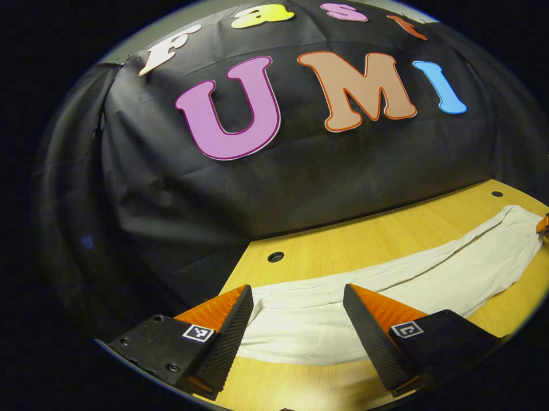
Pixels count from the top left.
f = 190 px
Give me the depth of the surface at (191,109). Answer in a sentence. Its depth is about 41.5 centimetres.
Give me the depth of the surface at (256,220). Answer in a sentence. Its depth is about 57.8 centimetres.
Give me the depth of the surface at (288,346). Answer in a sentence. Its depth is about 21.1 centimetres.
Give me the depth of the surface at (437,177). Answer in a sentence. Its depth is about 42.6 centimetres.
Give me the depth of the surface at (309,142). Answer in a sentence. Its depth is about 44.7 centimetres.
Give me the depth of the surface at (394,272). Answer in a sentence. Its depth is about 27.9 centimetres.
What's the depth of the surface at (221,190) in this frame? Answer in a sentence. I'd say 53.0 centimetres.
